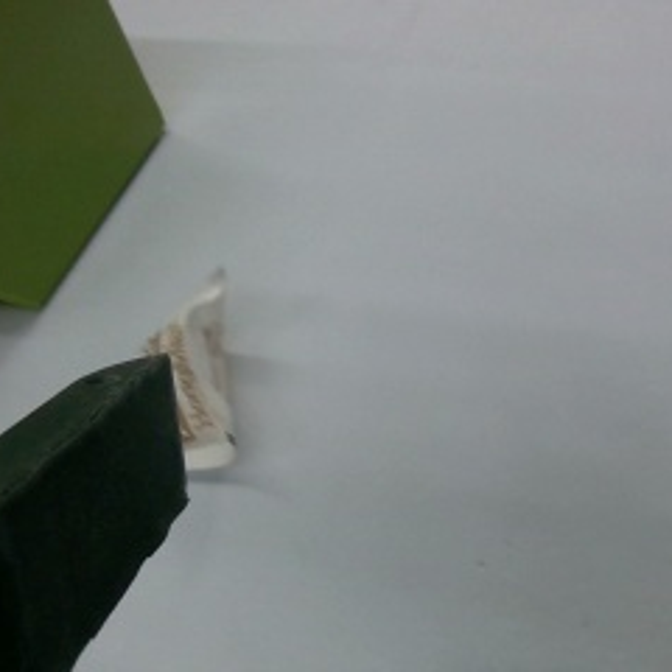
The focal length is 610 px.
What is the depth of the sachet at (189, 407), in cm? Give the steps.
True span ≈ 5.3 cm
Edge pixels: (184, 305), (193, 470)
Span in the image = √((193 − 184)² + (470 − 305)²) = 165 px
Distance = focal length × true span / span in the image = 610 × 5.3 / 165 = 19.6 cm
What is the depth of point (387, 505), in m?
0.185
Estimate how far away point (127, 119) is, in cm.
27.2
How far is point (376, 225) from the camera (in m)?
0.258
